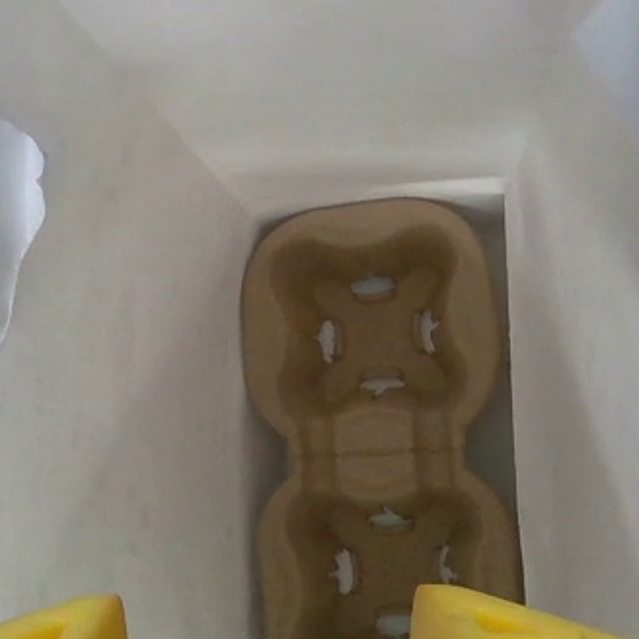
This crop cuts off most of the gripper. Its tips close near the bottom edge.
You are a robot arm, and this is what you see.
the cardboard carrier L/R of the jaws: right
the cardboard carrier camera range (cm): 33
